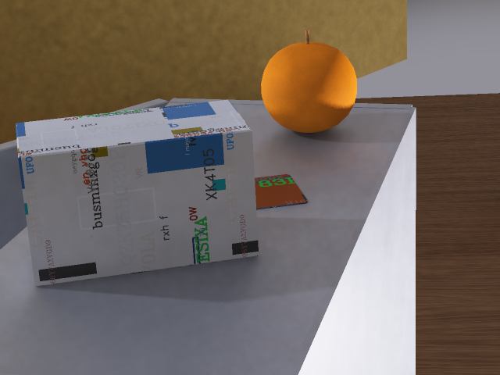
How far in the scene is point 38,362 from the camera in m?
0.518

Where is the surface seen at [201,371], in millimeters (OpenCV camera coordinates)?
(-22, 83, 502)

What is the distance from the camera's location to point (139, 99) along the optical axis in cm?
458.7

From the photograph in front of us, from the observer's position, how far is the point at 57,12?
164.15 inches

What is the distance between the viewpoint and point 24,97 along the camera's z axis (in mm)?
4128

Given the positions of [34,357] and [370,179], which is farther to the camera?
[370,179]

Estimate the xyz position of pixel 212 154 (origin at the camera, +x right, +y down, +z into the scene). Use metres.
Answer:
(-0.020, -0.018, 0.590)

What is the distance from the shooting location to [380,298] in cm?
73.1

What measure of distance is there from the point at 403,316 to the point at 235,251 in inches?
10.96

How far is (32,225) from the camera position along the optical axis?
582 mm

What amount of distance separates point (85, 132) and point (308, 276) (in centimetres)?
14.4

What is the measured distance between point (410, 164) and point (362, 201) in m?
0.174

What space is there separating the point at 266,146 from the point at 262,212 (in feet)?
0.413

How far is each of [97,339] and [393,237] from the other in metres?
0.300

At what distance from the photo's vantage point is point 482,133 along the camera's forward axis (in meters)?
4.819

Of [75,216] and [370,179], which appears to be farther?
[370,179]

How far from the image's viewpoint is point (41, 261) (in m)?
0.590

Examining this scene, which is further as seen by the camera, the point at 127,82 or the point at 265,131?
the point at 127,82

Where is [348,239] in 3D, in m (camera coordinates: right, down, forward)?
(0.056, 0.030, 0.633)

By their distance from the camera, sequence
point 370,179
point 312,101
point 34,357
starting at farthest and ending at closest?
point 312,101 → point 370,179 → point 34,357

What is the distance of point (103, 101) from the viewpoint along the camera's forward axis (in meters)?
4.436

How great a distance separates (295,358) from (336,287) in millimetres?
77

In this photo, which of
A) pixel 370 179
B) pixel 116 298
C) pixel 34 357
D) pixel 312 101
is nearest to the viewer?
pixel 34 357
